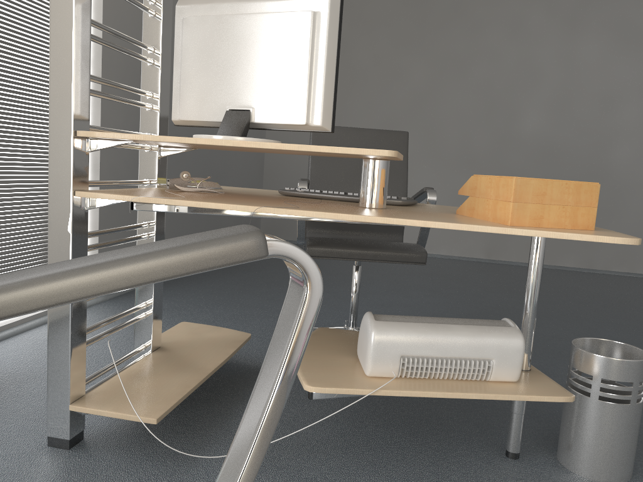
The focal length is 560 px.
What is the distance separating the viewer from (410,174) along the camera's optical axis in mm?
5788

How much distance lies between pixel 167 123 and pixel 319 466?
4.09 ft

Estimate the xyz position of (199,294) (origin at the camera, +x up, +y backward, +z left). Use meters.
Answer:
(-0.33, -3.50, 0.76)

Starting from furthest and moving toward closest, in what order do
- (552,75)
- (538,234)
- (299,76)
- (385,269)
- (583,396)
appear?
(552,75)
(385,269)
(583,396)
(299,76)
(538,234)

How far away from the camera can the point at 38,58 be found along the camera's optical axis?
8.56ft

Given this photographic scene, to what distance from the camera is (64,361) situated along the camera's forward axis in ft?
5.05

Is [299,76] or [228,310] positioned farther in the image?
[228,310]

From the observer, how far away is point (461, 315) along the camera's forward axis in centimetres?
341

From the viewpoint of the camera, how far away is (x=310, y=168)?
2.67 metres

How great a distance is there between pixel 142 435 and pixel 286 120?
3.37ft

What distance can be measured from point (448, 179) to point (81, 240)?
4.67 m

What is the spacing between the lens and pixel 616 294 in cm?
446

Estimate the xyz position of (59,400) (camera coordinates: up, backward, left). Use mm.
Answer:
(-446, -1554, 732)

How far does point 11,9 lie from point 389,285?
9.52 feet

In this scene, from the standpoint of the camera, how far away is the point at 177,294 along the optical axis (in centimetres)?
345

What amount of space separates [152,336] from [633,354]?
1585 millimetres

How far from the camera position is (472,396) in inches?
57.3

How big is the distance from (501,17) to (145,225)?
15.6 ft

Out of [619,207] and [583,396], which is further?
[619,207]

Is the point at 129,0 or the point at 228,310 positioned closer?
the point at 129,0

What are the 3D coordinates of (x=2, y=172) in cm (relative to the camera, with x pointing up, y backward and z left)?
(30, -246, 141)

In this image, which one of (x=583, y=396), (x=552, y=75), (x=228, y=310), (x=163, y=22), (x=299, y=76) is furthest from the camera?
(x=552, y=75)

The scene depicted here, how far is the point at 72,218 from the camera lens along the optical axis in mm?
1483
